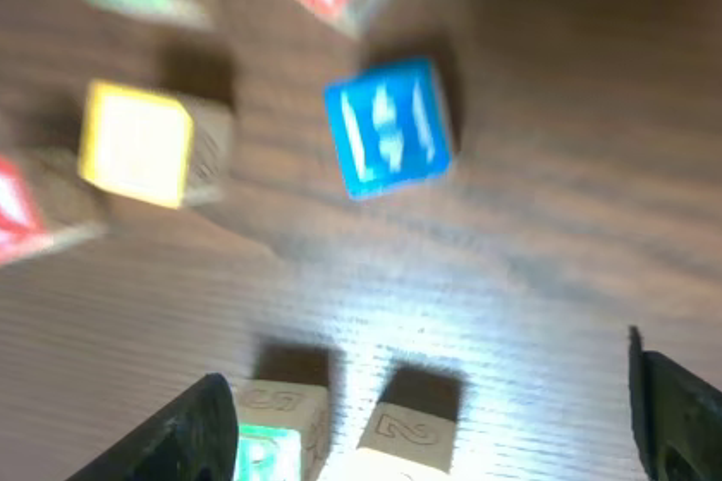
If the cube located at [155, 141] slid steadily leftward across the picture while the blue block located at [387, 115] stayed put, would their side-to-side gap shrink at first?
Answer:
no
Is this statement true or false: the cube located at [155, 141] is not to the left of the blue block located at [387, 115]?
Answer:
false
